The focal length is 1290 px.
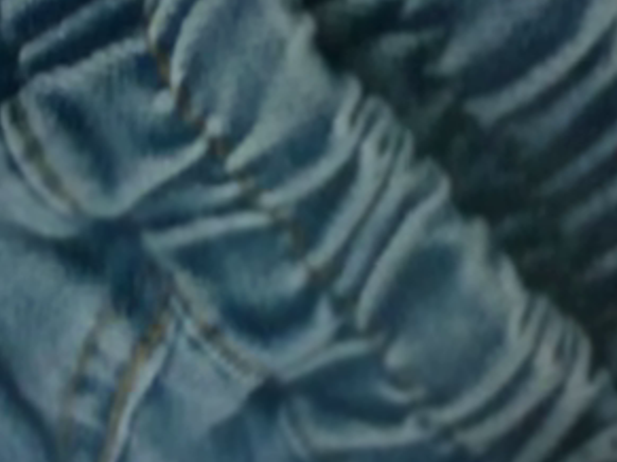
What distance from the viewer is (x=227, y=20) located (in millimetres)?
125

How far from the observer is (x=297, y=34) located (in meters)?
0.123

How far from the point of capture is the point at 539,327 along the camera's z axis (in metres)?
0.123

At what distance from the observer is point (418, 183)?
0.124 metres

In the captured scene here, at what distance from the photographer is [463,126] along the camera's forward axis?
0.411 feet

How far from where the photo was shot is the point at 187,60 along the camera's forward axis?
0.422 feet

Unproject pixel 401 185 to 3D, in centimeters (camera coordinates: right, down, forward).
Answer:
(0.9, -0.4, 12.4)

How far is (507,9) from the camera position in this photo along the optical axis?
120 mm

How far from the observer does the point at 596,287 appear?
0.128 m

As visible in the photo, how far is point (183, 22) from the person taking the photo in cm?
12.8

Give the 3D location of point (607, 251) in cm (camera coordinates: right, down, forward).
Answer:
(2.9, 0.2, 12.7)
